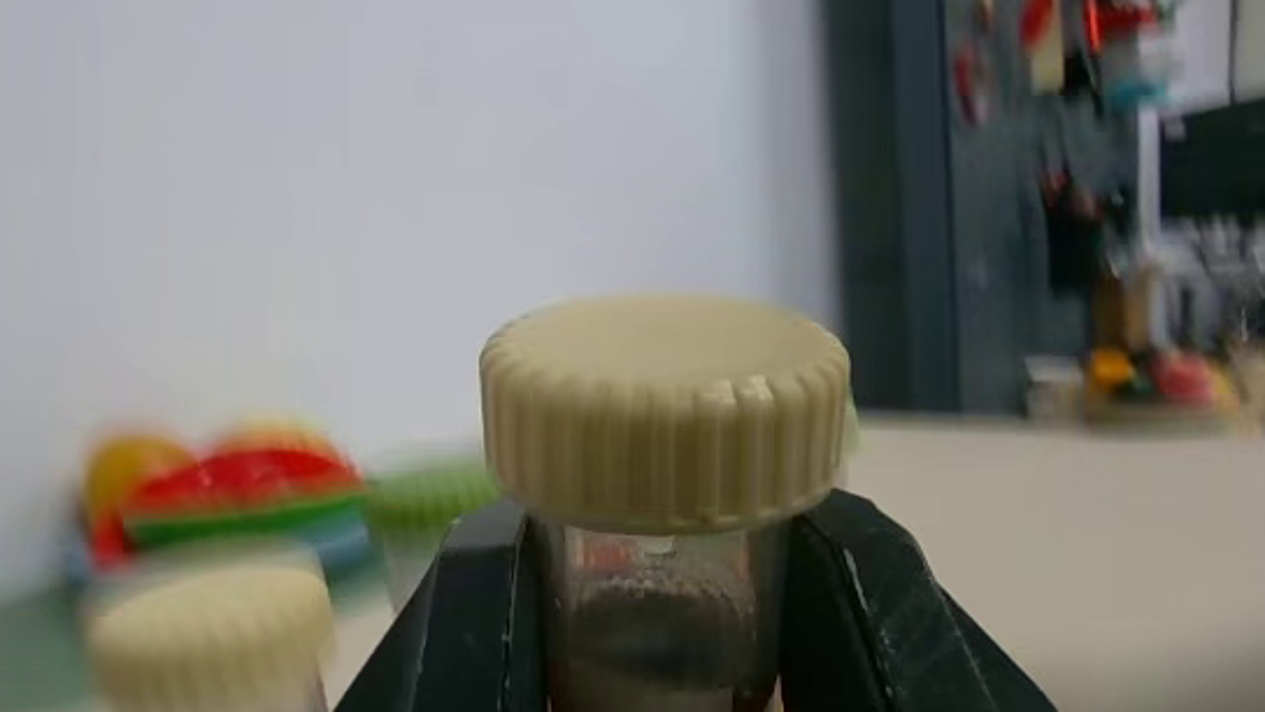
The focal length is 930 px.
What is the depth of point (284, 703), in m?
0.133
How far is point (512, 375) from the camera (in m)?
0.075
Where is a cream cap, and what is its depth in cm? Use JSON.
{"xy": [640, 413], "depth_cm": 6.8}
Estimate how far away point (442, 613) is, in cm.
7.4
